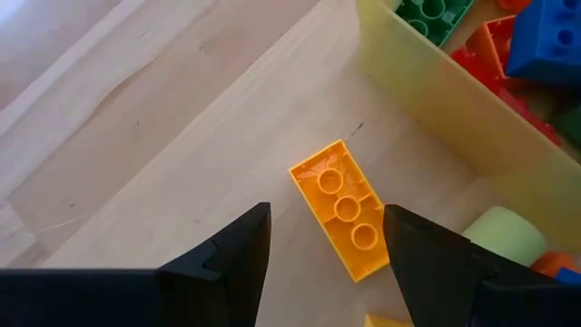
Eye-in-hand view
Would pulling the orange block at x=346, y=204 toward the blue block at x=546, y=46 mean dragging it to the left in the image?
1) no
2) yes
Answer:
1
Sweeping the orange block at x=346, y=204 closer to the blue block at x=546, y=46: fingers go on which side of the orange block at x=346, y=204, right or left, in the camera view?
1) left
2) right
Answer:
1
